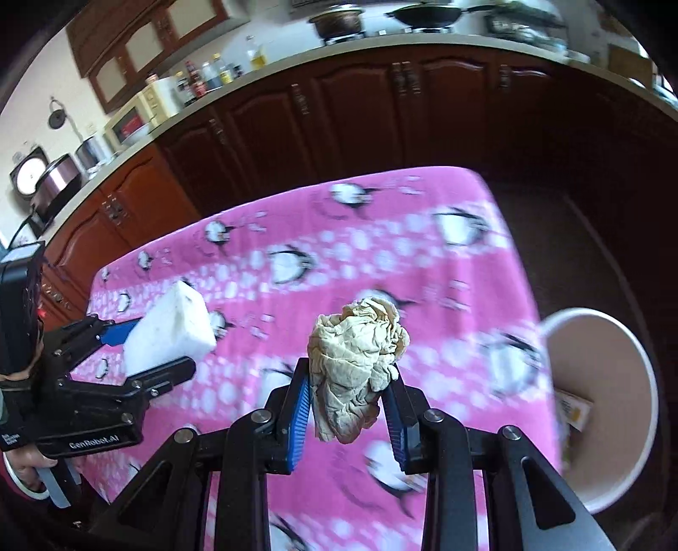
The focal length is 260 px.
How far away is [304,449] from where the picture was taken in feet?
0.588

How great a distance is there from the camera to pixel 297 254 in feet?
0.972

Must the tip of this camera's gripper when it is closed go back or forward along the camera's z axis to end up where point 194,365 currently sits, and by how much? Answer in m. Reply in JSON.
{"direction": "forward", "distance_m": 0.021}

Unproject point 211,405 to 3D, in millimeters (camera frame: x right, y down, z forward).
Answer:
(-131, 105, 222)

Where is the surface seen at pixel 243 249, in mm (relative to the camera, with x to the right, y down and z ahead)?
(-131, -68, 322)

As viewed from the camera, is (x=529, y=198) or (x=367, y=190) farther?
(x=529, y=198)

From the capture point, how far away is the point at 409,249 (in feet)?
0.835

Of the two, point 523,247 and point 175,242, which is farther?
point 523,247

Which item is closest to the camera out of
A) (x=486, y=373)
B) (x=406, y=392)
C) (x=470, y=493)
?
(x=470, y=493)

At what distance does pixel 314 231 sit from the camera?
0.294m

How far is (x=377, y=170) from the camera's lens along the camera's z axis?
107.6 centimetres

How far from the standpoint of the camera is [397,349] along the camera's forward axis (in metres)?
0.111

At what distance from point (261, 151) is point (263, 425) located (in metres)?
1.226

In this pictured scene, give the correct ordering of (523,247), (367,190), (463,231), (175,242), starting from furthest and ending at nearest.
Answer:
1. (523,247)
2. (175,242)
3. (367,190)
4. (463,231)

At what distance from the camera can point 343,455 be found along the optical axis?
17.0 cm

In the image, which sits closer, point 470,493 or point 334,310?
point 470,493

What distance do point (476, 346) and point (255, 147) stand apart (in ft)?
3.905

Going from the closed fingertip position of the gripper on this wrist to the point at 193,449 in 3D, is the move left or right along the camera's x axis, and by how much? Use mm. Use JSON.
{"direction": "left", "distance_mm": 44}

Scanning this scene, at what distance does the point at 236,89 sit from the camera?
0.745 meters

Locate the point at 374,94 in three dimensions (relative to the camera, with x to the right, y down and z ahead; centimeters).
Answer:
(12.5, -80.3, 78.2)

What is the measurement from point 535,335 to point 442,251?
0.120 meters

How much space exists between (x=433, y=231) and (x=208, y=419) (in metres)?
0.294

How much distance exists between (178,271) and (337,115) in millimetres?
904

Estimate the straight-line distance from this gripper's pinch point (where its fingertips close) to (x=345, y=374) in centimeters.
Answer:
2.8

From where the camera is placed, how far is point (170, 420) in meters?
0.220

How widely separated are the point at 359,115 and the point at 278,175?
18.75 inches

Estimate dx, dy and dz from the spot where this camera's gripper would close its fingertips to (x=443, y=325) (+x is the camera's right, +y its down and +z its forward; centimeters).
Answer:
(8.3, -1.6, 7.8)
